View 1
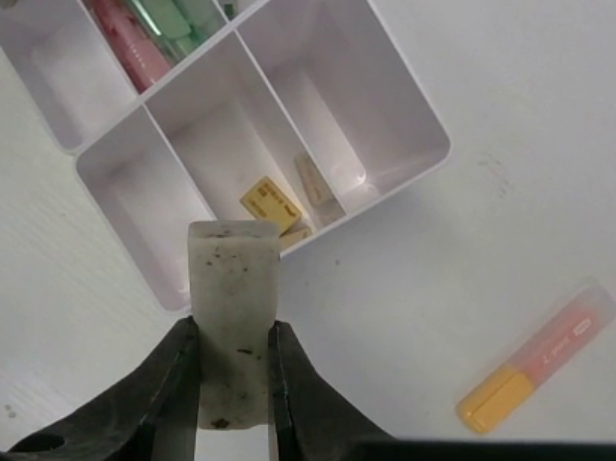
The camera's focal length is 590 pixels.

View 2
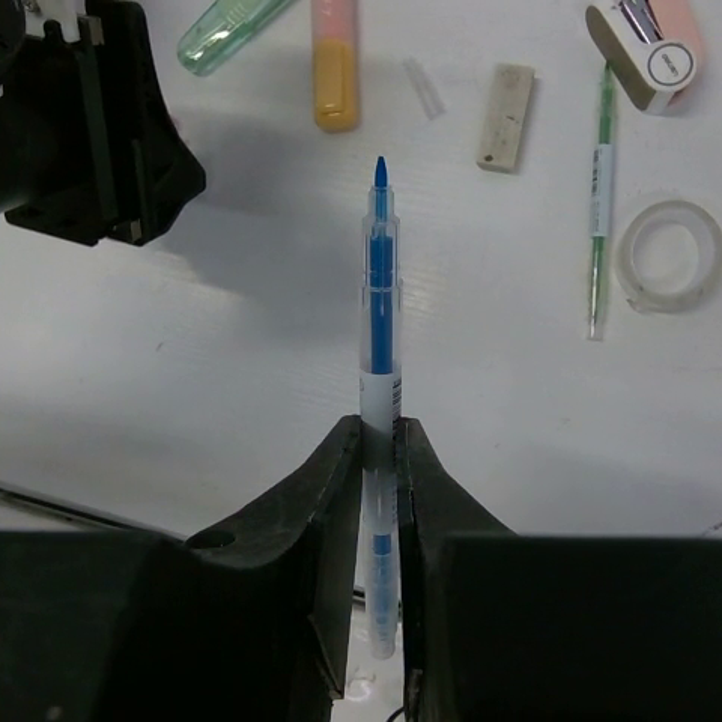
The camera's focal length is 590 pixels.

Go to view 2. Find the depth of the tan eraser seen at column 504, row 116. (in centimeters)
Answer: 31.1 cm
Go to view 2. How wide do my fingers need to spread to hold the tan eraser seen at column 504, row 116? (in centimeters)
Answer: 2.0 cm
